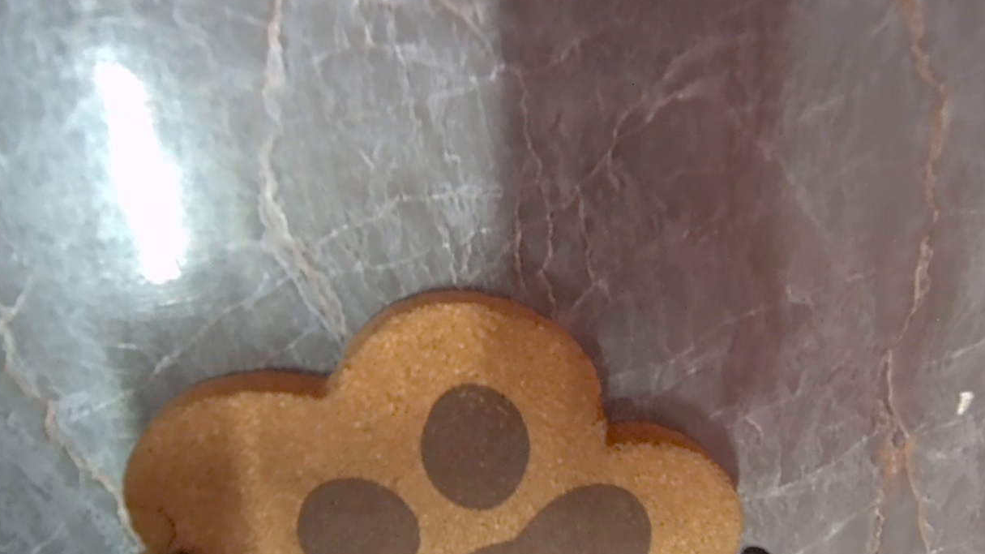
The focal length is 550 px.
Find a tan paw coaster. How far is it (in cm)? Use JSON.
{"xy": [448, 528], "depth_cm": 10.5}
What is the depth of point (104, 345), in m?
0.090
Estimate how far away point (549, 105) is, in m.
0.091
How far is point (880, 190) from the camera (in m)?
0.107
